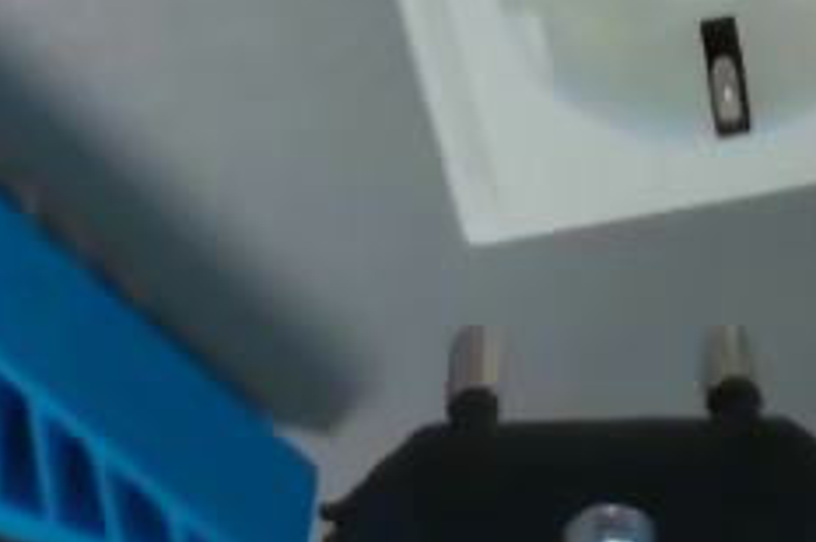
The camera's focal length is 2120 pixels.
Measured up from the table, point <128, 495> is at 3 cm.
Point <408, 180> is 0 cm above the table.
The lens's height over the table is 24 cm.
